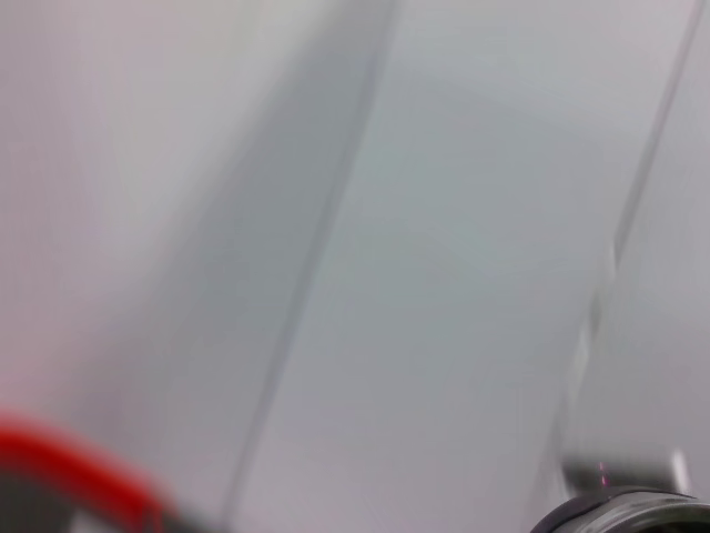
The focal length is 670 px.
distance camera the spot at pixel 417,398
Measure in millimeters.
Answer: 643 millimeters
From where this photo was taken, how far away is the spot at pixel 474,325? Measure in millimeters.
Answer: 654 millimeters
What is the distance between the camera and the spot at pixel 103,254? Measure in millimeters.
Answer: 539 millimeters
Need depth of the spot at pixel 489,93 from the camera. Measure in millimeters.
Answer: 667 millimeters
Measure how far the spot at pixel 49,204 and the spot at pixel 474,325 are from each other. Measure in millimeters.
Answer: 388 millimeters
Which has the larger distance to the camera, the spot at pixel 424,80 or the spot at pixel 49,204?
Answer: the spot at pixel 424,80
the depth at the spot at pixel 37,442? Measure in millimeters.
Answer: 512 millimeters
